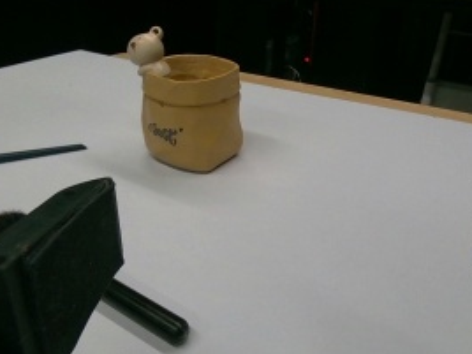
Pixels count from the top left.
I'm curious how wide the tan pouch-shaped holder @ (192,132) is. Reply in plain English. It measures about 75 millimetres.
